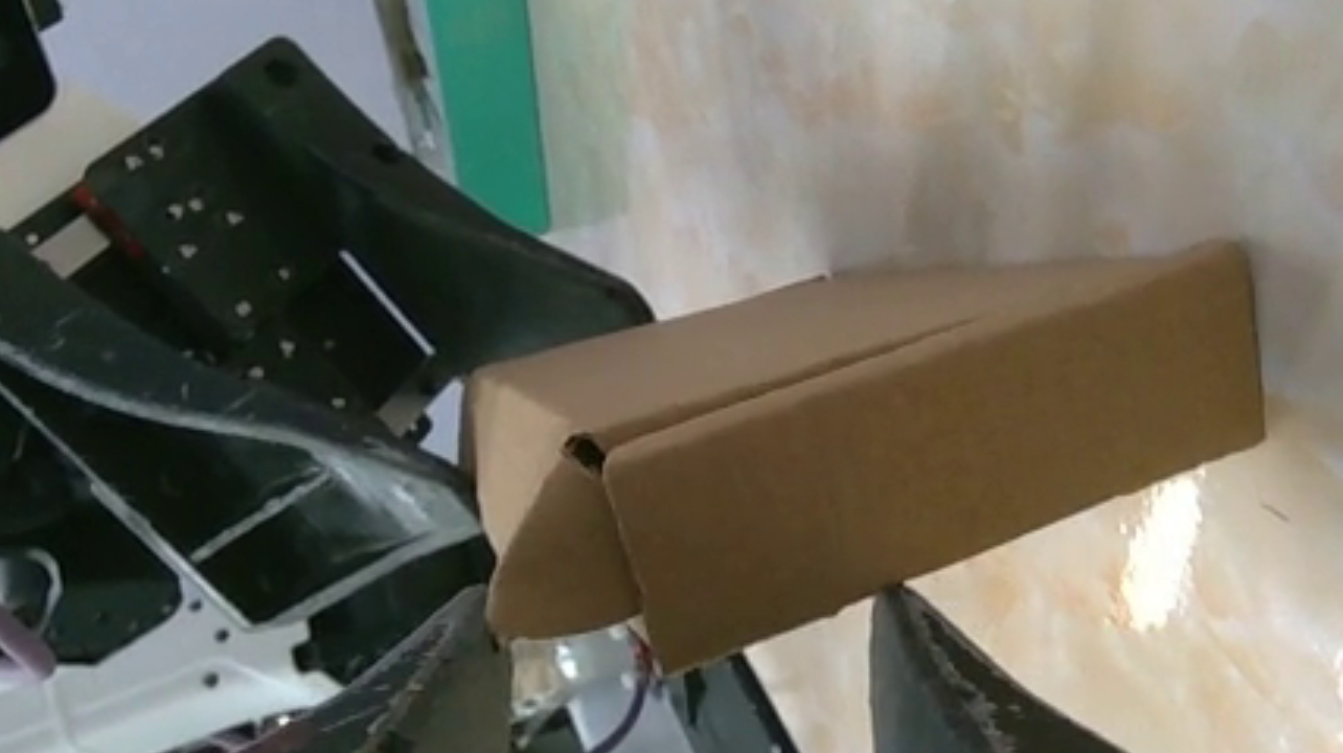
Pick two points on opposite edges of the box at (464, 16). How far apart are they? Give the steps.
Real size ≈ 4.4 cm
Endpoints: (412, 23), (525, 10)
Size in the image = sqrt((525 - 412)^2 + (23 - 10)^2) = 114 px
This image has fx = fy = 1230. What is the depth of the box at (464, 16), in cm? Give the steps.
Distance = focal length * real size / size in the image = 1230 * 4.4 / 114 = 47.5 cm
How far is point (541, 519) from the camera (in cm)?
14.4
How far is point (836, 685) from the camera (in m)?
0.364
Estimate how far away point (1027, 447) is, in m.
0.152
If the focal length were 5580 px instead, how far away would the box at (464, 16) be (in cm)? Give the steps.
Distance = focal length * real size / size in the image = 5580 * 4.4 / 114 = 215.4 cm
